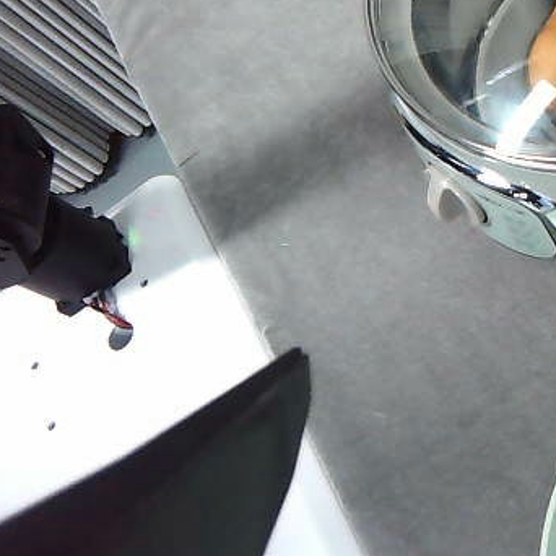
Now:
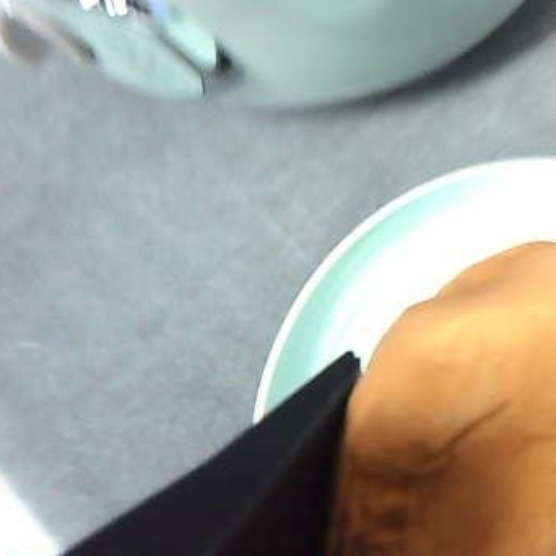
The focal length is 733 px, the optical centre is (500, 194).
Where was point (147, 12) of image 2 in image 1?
[534, 199]
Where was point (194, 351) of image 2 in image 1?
[496, 446]
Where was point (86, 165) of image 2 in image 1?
[439, 288]
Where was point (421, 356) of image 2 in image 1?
moved
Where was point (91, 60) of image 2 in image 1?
[481, 225]
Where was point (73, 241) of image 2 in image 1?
[422, 343]
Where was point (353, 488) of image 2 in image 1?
on the gripper
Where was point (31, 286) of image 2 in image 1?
[388, 371]
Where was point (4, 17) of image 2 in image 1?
[441, 193]
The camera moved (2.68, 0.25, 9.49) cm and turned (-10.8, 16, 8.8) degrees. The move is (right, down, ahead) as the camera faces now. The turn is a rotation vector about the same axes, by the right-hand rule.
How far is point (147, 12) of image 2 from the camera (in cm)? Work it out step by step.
Match in image 1: (534, 199)
Lens distortion: small
Corrected for the turn = (534, 199) rotated by (10.8, -16, -8.8) degrees = (314, 68)
Parallax in x = 314 − 147 = 167 px
Pixels from centre = 314 − 500 = -186 px
Depth = (focal length × move right − pixels from centre × move ahead) ÷ parallax = (733 × 2.68 − (-186) × 9.49) ÷ 167 = (1964.44 − (-1765.14)) ÷ 167 = 3729.58 ÷ 167 = 22.3 cm
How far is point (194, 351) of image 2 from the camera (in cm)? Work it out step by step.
Match in image 1: (496, 446)
Lens distortion: small
Corrected for the turn = (496, 446) rotated by (10.8, -16, -8.8) degrees = (319, 318)
Parallax in x = 319 − 194 = 125 px
Pixels from centre = 319 − 500 = -181 px
Depth = (focal length × move right − pixels from centre × move ahead) ÷ parallax = (733 × 2.68 − (-181) × 9.49) ÷ 125 = (1964.44 − (-1717.69)) ÷ 125 = 3682.13 ÷ 125 = 29.5 cm
